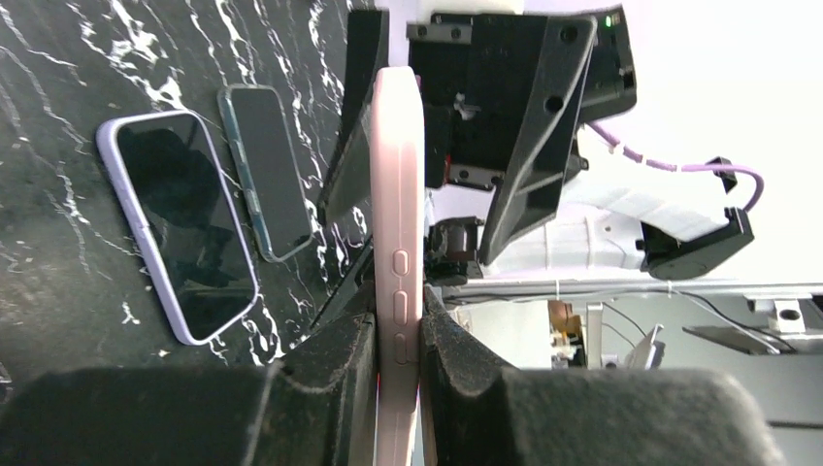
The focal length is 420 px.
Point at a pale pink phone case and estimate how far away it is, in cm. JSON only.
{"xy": [398, 138], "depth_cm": 9.4}
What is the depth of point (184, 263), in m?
0.274
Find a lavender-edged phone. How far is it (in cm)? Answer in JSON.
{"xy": [155, 148], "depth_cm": 25.9}
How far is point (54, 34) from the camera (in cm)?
21.9
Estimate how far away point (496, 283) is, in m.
0.888
